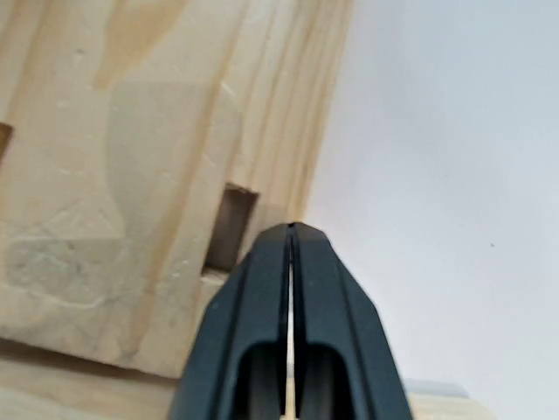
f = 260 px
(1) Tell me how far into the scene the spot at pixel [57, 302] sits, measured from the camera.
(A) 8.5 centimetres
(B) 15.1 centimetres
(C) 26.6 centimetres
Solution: (A)
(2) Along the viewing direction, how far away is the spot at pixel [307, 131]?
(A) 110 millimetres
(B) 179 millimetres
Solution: (A)
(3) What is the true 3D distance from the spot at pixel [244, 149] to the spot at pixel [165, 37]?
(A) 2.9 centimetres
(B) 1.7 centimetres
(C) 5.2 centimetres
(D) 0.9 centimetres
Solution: (C)
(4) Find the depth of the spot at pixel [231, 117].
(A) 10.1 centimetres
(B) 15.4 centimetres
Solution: (A)
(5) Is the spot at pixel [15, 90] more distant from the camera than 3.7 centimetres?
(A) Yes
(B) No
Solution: (A)
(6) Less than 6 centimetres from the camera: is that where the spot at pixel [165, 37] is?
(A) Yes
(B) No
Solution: (B)
